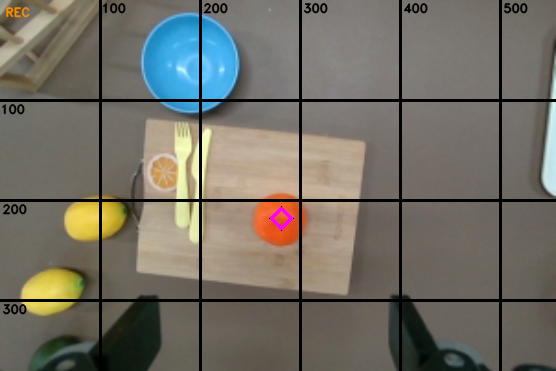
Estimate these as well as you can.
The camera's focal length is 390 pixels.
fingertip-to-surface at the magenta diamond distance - 35.9 cm
